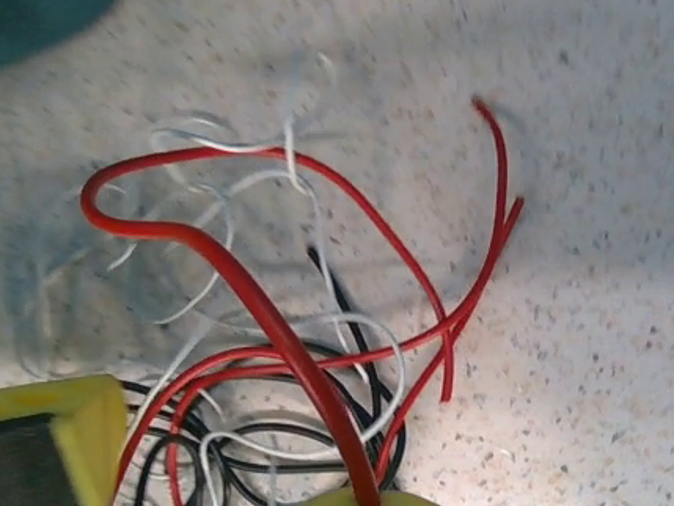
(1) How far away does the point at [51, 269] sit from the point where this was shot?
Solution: 265 millimetres
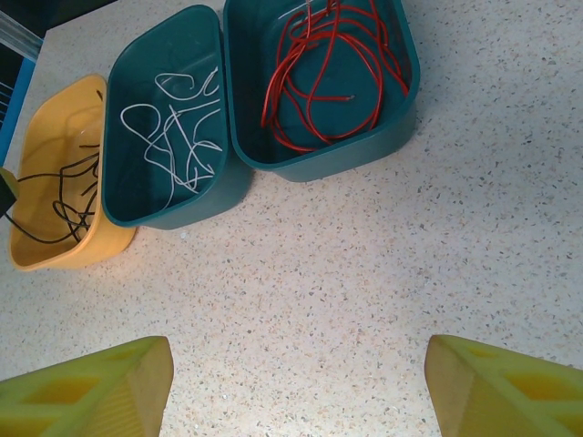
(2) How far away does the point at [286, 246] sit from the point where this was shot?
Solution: 339 millimetres
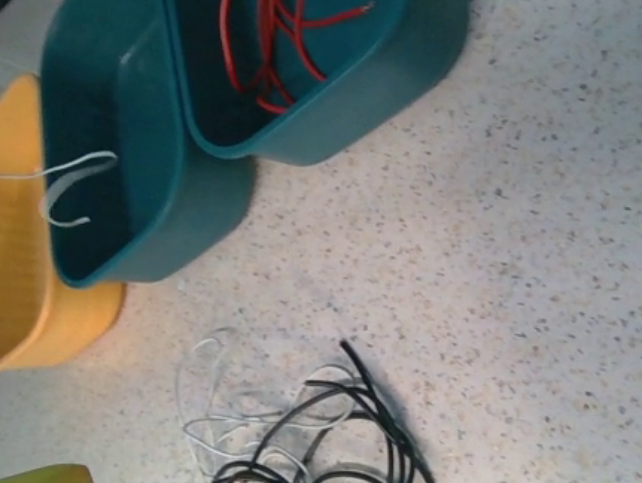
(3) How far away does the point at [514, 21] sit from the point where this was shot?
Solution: 283 millimetres
